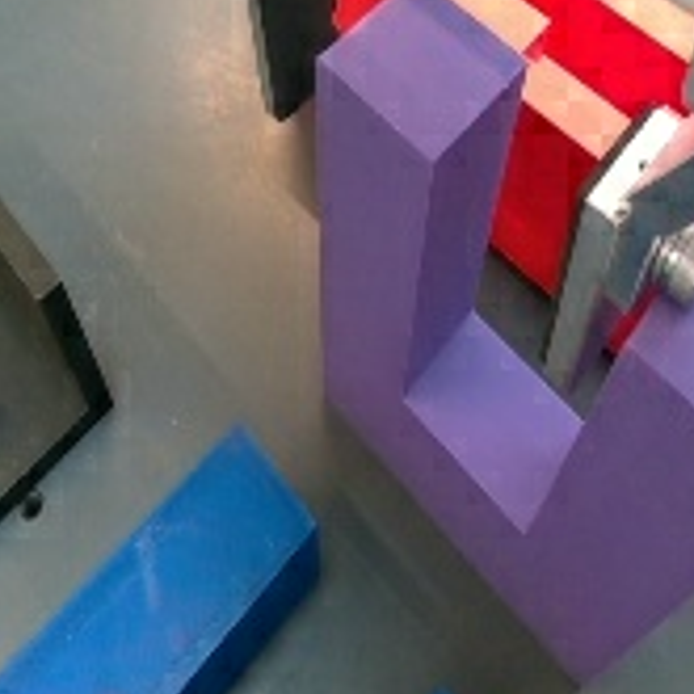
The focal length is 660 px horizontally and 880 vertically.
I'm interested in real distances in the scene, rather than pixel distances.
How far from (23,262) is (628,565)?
154 mm

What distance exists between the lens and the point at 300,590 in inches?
7.02

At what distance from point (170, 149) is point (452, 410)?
0.467 ft

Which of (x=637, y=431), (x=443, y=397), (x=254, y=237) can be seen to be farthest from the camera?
(x=254, y=237)

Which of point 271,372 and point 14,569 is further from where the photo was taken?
point 271,372

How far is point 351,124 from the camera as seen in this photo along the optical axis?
138 millimetres

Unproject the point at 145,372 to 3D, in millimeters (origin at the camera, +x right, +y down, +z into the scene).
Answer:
(-64, 6, 213)

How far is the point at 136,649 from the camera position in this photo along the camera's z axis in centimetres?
14.9

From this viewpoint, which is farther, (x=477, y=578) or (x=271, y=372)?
(x=271, y=372)

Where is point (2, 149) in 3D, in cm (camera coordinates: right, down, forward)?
(-12.8, -5.5, 25.0)

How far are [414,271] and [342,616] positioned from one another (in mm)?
79

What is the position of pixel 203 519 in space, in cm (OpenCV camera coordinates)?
(-3.4, 3.1, 16.2)

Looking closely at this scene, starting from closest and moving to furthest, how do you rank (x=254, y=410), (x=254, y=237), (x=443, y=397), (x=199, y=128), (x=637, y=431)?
1. (x=637, y=431)
2. (x=443, y=397)
3. (x=254, y=410)
4. (x=254, y=237)
5. (x=199, y=128)

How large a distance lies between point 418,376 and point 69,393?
106 mm

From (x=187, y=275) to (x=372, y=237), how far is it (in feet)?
0.315

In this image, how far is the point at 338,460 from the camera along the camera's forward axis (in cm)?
20.1

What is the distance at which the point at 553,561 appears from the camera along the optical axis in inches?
6.39

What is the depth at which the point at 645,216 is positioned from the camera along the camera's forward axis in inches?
3.97

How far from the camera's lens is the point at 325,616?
182 mm

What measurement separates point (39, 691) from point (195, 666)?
3.3 centimetres

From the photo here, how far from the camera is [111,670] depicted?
14.7 centimetres

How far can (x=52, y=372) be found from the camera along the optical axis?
0.673ft

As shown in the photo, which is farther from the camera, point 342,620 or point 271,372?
point 271,372
